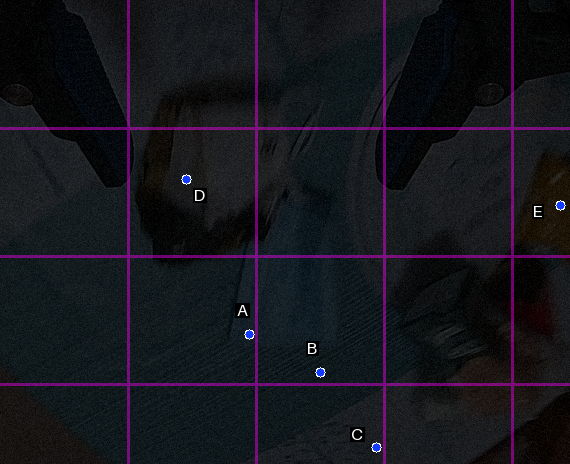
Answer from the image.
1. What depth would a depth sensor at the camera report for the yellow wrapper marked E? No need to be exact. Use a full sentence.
The yellow wrapper marked E has a depth from the camera of 280 millimetres.
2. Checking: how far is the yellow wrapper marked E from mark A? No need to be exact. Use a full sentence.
The segment joining the yellow wrapper marked E and mark A has a length of 252 millimetres.
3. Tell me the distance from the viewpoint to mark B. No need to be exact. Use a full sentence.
Along the camera's viewing axis, mark B is 295 millimetres out.
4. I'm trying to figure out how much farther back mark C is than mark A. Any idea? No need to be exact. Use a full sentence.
Depth-wise, mark C exceeds mark A by 101 millimetres.
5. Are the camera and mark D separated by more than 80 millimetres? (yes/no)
Yes
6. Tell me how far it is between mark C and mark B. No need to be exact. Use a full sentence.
The Euclidean distance from mark C to mark B measures 130 millimetres.
